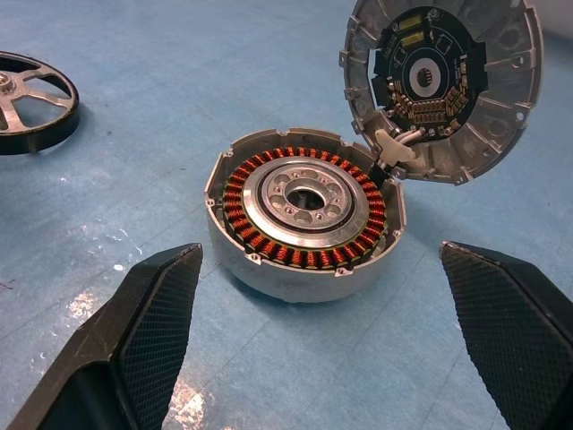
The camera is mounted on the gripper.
In the actual world, point (222, 354) is how far from point (60, 319)? Answer in millimetres. -> approximately 77 mm
In the actual world, point (517, 226) is how far from point (166, 347)? Answer in millimetres. -> approximately 245 mm
In the actual world, point (193, 131) is how far from point (146, 119)? Answer in millimetres. -> approximately 39 mm
Point (222, 354) — depth? Answer in millimetres. -> approximately 162 mm
What depth does the camera see point (166, 347) at? Answer in millimetres. -> approximately 75 mm
What is the distance between the camera and point (193, 131)? Answer in millimetres. -> approximately 266 mm
please estimate depth for point (517, 226)
Answer in millimetres. -> approximately 237 mm
